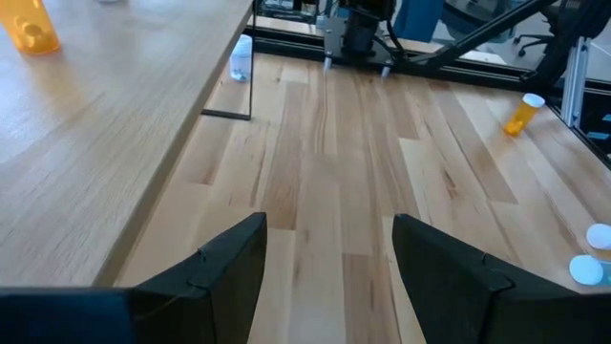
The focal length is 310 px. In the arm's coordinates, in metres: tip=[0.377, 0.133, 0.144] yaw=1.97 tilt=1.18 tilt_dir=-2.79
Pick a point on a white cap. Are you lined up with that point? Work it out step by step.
White cap: at (584, 267)
Spot straight below the gripper: below the picture
Error right in the picture ≈ 0.270 m
Error up in the picture ≈ 0.087 m
Picture right, in the arm's axes = (cos(yaw), sin(yaw)) = (cos(1.97), sin(1.97)) = (-0.389, 0.921)
Picture up, in the arm's axes = (-sin(yaw), cos(yaw)) = (-0.921, -0.389)
Move = error right × picture right + error up × picture up = 0.270 × (-0.389, 0.921) + 0.087 × (-0.921, -0.389) = (-0.185, 0.215) m
Goal = tip + move = (0.377, 0.133) + (-0.185, 0.215) = (0.192, 0.348) m
Length of the move = √((-0.185)² + 0.215²) = 0.284 m
Lined up (within 0.02 m)? 0.284 ≥ 0.02, so no
